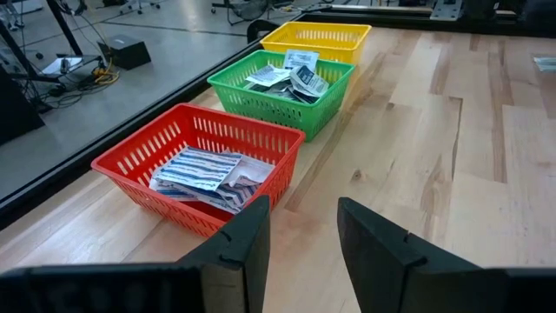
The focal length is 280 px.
Camera distance of the green basket located at column 261, row 104 (inches)? No need to be exact. Answer in JSON. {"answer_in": 13}
Determine whether the point at column 406, row 135 is located at a distance greater than 31 inches from the camera. Answer in JSON. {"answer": false}
Please tell me the depth of the point at column 347, row 157 as seen from the camera. Use inches. No need to be exact. Answer in JSON. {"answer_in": 12}
For my depth test, please say which of the point at column 144, row 117 and the red basket located at column 261, row 143 is the farther object. Answer in JSON. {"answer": "point at column 144, row 117"}
Does the camera see the point at column 94, row 44 at a greater distance than the point at column 360, row 252? Answer in JSON. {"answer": true}
